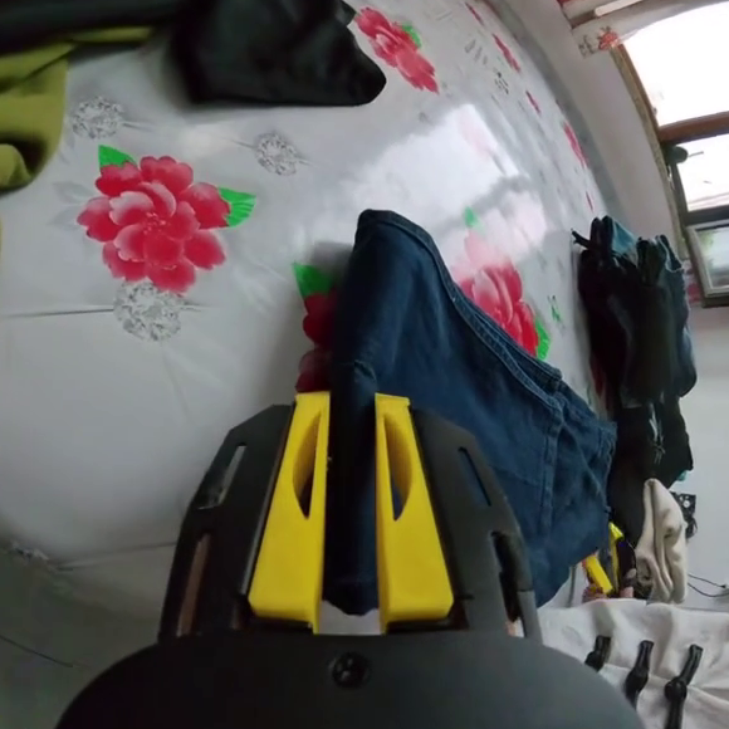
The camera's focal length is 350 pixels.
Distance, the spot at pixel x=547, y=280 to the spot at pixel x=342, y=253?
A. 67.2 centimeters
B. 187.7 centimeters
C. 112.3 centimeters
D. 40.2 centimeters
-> D
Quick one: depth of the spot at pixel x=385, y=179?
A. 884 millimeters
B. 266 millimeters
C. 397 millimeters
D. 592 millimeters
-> B
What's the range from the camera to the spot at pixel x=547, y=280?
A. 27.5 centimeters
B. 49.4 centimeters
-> B
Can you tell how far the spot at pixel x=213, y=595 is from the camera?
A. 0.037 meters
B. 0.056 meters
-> B
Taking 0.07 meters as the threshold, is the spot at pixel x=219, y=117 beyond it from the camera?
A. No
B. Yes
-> B
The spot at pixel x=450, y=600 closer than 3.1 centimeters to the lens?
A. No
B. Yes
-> A
